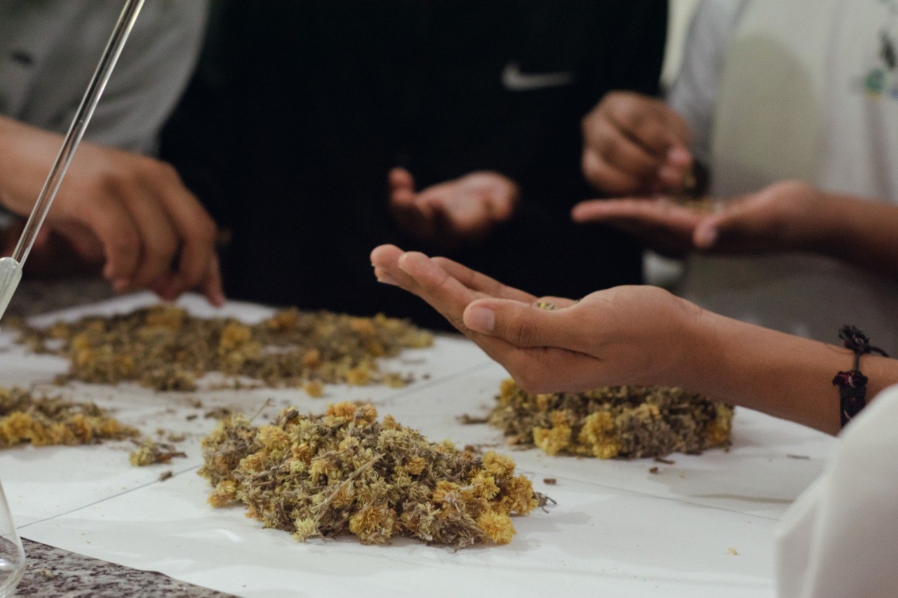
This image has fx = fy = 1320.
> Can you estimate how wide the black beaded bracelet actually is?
About 1.5 centimetres.
